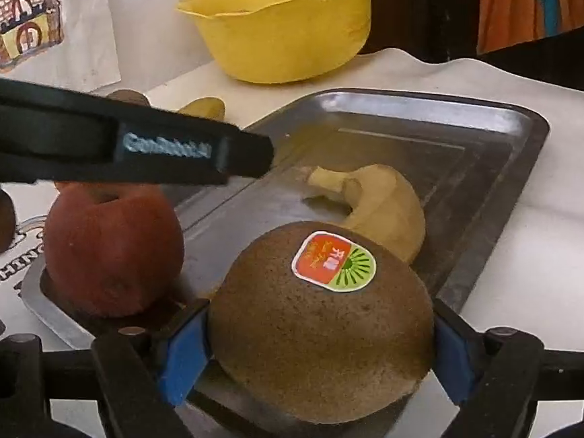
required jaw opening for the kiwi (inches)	2.1
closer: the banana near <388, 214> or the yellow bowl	banana
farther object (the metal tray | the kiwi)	metal tray
